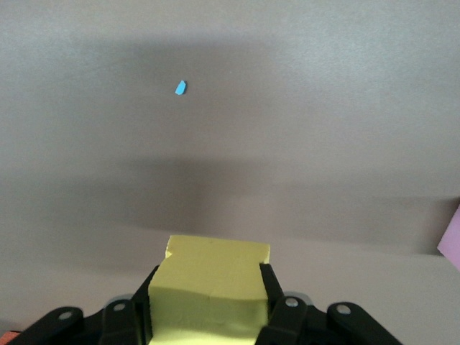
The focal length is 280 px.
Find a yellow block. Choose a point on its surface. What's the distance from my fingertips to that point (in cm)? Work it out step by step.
Where the fingertips would meet: at (213, 274), depth: about 16.4 cm
Yellow block: at (208, 295), depth: about 12.2 cm
Forward = object depth - fingertip depth = 12.2 - 16.4 = -4.2 cm
Right of the fingertips: about 0.1 cm
Down from the fingertips: about -0.6 cm
Straight-line distance = sqrt(forward^2 + right^2 + down^2) = sqrt((-4.2)^2 + 0.1^2 + (-0.6)^2) = 4.2 cm
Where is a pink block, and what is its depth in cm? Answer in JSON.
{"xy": [449, 244], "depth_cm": 26.9}
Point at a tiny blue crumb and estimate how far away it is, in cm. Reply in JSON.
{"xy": [181, 89], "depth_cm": 24.3}
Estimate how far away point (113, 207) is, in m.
0.297
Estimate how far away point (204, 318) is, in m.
0.125
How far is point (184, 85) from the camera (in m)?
0.242
